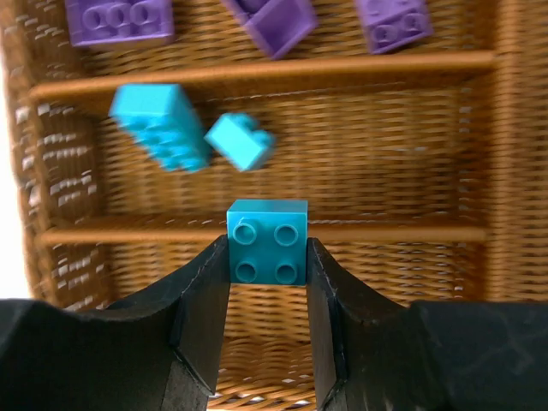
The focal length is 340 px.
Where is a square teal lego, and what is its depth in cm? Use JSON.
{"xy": [267, 241], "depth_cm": 13.4}
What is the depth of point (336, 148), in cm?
22.1
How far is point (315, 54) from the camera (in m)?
0.216
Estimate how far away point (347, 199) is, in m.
0.225
